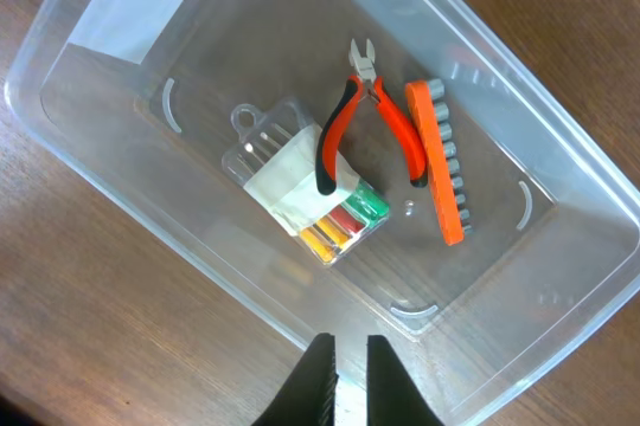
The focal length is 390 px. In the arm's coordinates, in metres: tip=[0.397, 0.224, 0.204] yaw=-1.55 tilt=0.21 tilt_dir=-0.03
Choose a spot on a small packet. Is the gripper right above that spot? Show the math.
Small packet: at (328, 220)
Going straight down, the gripper lands at: (345, 206)
Offset right in the image ≈ -0.012 m
Offset up in the image ≈ -0.012 m
Image right, in the arm's axes = (cos(yaw), sin(yaw)) = (cos(-1.55), sin(-1.55)) = (0.021, -1.000)
Image up, in the arm's axes = (-sin(yaw), cos(yaw)) = (1.000, 0.021)
Move = offset right × image right + offset up × image up = -0.012 × (0.021, -1.000) + (-0.012) × (1.000, 0.021) = (-0.012, 0.012) m
New position = tip + move = (0.397, 0.224) + (-0.012, 0.012) = (0.385, 0.236) m
Distance to move = √((-0.012)² + 0.012²) = 0.017 m
Lined up (within 0.02 m)? 0.017 < 0.02, so yes
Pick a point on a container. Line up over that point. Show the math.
Container: at (135, 71)
Going straight down, the gripper lands at: (345, 206)
Offset right in the image ≈ -0.154 m
Offset up in the image ≈ 0.093 m
Image right, in the arm's axes = (cos(yaw), sin(yaw)) = (cos(-1.55), sin(-1.55)) = (0.021, -1.000)
Image up, in the arm's axes = (-sin(yaw), cos(yaw)) = (1.000, 0.021)
Move = offset right × image right + offset up × image up = -0.154 × (0.021, -1.000) + 0.093 × (1.000, 0.021) = (0.090, 0.156) m
New position = tip + move = (0.397, 0.224) + (0.090, 0.156) = (0.487, 0.380) m
Distance to move = √(0.090² + 0.156²) = 0.180 m
Lined up before moving (within 0.02 m)? 0.180 ≥ 0.02, so no
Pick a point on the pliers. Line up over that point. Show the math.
Pliers: at (365, 83)
Going straight down, the gripper lands at: (345, 206)
Offset right in the image ≈ 0.014 m
Offset up in the image ≈ 0.084 m
Image right, in the arm's axes = (cos(yaw), sin(yaw)) = (cos(-1.55), sin(-1.55)) = (0.021, -1.000)
Image up, in the arm's axes = (-sin(yaw), cos(yaw)) = (1.000, 0.021)
Move = offset right × image right + offset up × image up = 0.014 × (0.021, -1.000) + 0.084 × (1.000, 0.021) = (0.084, -0.012) m
New position = tip + move = (0.397, 0.224) + (0.084, -0.012) = (0.481, 0.212) m
Distance to move = √(0.084² + (-0.012)²) = 0.085 m
Lined up before moving (within 0.02 m)? 0.085 ≥ 0.02, so no
